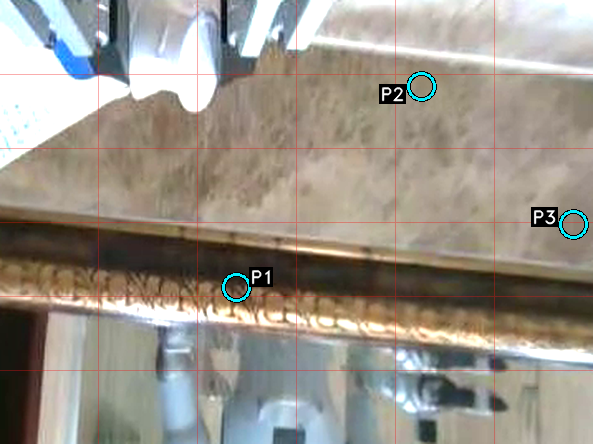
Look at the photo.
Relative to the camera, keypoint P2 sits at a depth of 46.0 cm.
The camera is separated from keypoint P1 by 40.1 cm.
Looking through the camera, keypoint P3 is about 47.3 cm away.
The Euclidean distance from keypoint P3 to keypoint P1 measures 27.5 cm.
